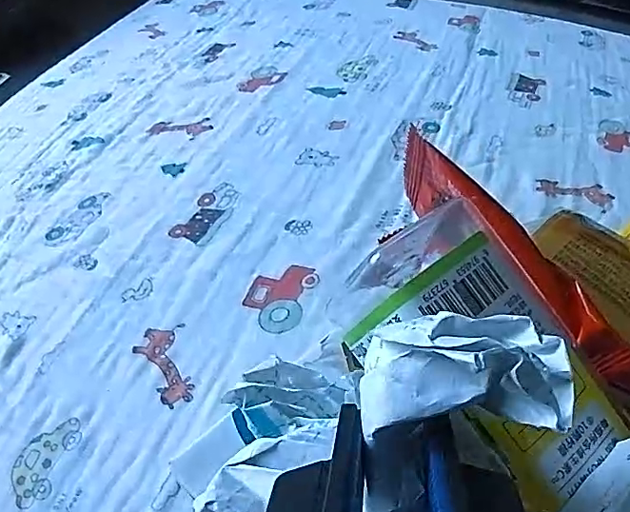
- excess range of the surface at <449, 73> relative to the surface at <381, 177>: 3.8 inches
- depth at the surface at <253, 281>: 12.4 inches
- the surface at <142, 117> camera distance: 17.8 inches
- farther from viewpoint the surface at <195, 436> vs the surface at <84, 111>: The surface at <84, 111>
